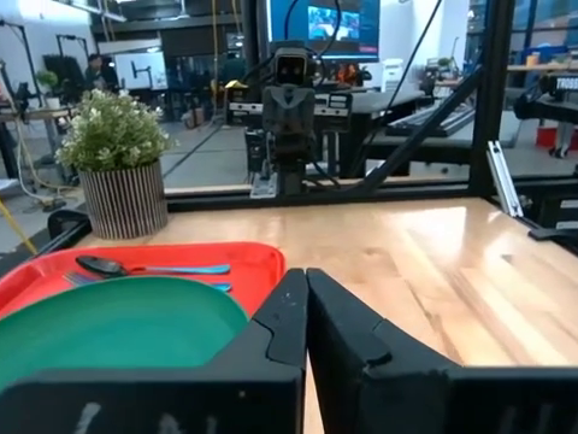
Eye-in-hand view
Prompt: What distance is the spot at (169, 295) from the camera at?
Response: Roughly 0.413 meters

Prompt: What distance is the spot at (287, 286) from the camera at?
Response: Roughly 0.091 meters

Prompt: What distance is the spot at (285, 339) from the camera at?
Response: Roughly 0.066 meters

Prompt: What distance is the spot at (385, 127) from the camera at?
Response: Roughly 1.079 meters

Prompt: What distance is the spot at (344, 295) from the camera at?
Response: Roughly 0.085 meters

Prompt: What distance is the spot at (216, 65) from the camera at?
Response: Roughly 5.001 meters

